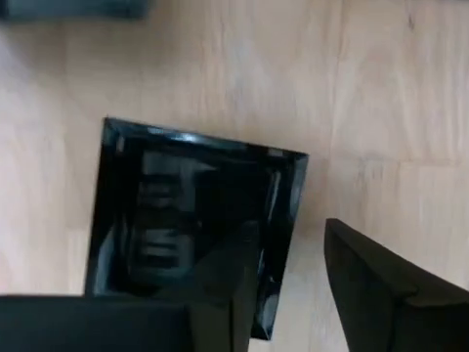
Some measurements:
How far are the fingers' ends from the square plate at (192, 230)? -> About 34mm
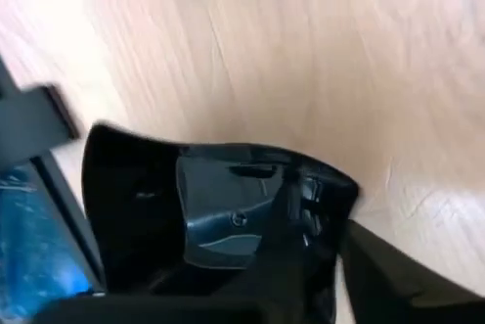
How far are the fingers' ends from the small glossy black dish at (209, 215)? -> About 43mm
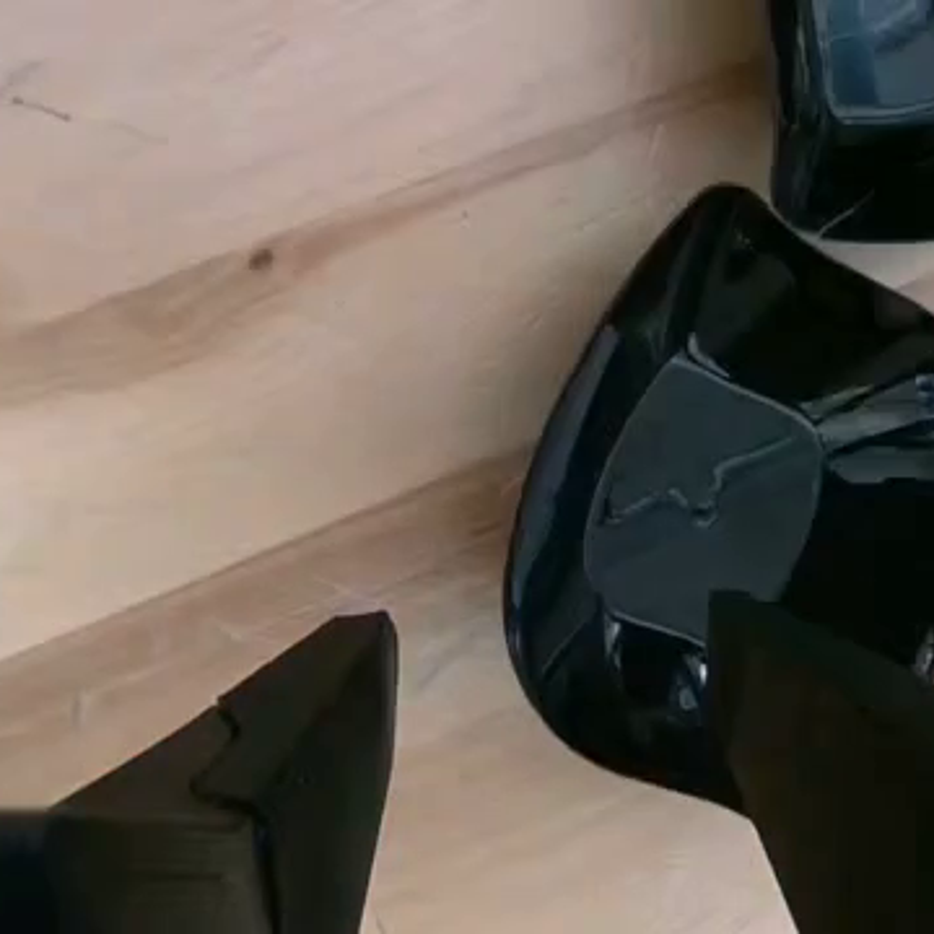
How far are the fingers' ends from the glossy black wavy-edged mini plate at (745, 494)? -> About 52mm
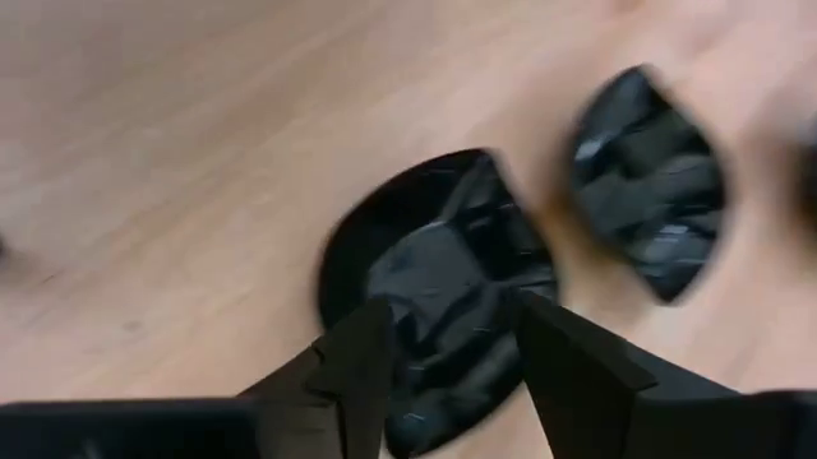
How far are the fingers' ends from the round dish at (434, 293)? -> About 41mm
